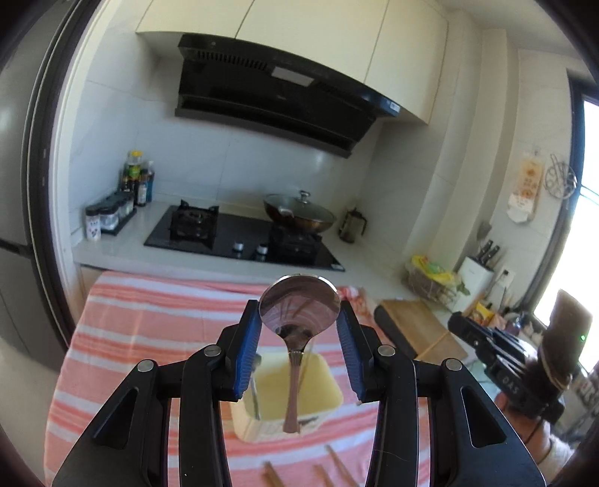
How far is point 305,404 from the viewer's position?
1.152 feet

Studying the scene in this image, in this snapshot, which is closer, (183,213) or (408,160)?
(183,213)

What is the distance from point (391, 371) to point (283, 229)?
2.959 feet

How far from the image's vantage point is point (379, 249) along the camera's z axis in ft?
3.638

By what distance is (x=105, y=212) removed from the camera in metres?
0.567

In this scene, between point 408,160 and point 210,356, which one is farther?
point 408,160

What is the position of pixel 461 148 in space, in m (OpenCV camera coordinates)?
(0.754, -0.457, 0.801)

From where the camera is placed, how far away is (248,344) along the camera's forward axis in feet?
0.284

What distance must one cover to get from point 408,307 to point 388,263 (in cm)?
32.7

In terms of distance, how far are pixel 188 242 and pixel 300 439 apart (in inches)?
26.71

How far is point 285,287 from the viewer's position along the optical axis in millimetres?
101

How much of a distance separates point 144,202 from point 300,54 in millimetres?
897

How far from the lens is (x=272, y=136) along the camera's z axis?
1.058 metres

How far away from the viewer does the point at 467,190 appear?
32.39 inches

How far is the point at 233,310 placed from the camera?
601mm

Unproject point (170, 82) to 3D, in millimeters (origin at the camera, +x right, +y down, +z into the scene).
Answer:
(-608, -791, 768)

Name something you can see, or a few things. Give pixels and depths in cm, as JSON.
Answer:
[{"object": "metal spoon", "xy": [298, 318], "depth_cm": 10.4}, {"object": "cream utensil holder", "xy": [321, 388], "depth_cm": 35.4}, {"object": "striped cloth", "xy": [150, 330], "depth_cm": 43.4}]

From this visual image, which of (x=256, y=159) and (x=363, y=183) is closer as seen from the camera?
(x=256, y=159)
